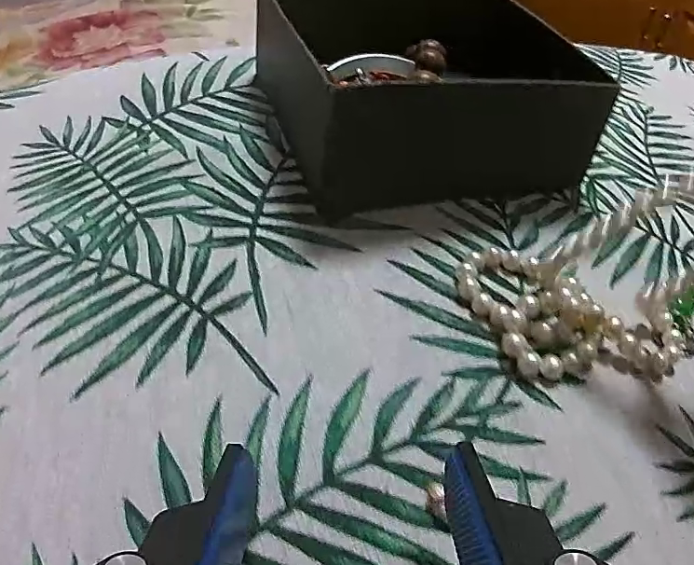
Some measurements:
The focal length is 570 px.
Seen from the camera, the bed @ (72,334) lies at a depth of 16.9 cm.
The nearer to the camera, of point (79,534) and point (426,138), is point (79,534).
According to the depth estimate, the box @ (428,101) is 18.8 cm from the camera.
